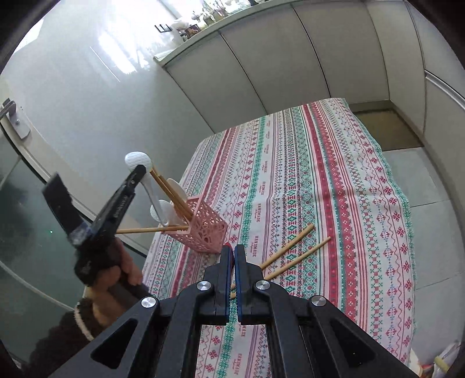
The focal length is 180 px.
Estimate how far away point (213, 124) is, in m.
1.134
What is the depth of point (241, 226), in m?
0.363
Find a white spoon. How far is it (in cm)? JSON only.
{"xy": [133, 159], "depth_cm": 24.4}
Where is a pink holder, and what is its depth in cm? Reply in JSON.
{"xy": [205, 233], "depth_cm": 32.1}
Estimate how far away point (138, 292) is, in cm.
19.0
